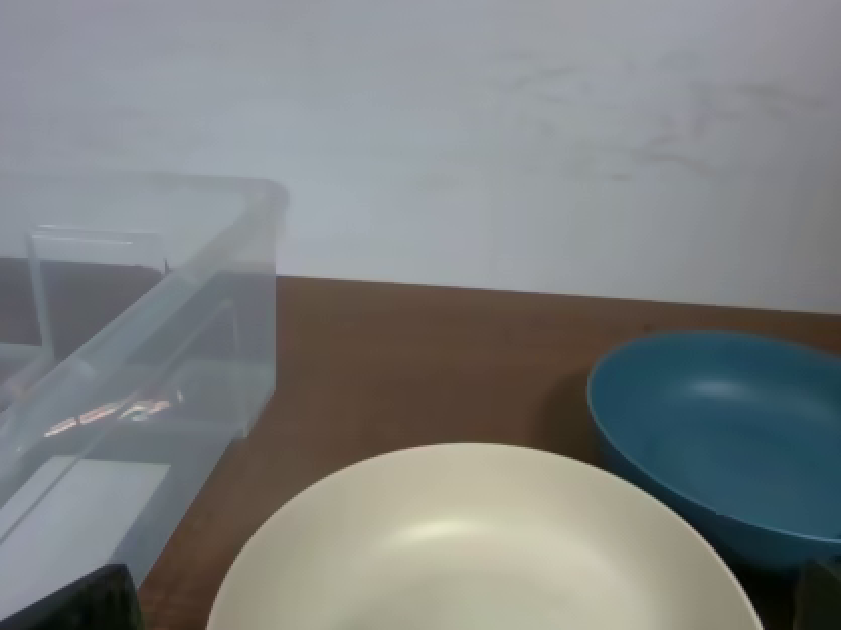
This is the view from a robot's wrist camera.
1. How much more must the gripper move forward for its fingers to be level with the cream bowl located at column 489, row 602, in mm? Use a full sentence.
The approach depth from the fingertips to the cream bowl located at column 489, row 602 is about 154 millimetres.
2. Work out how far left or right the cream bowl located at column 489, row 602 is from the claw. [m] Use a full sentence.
Relative to the jaws, the side-to-side position of the cream bowl located at column 489, row 602 is 0.016 metres to the right.
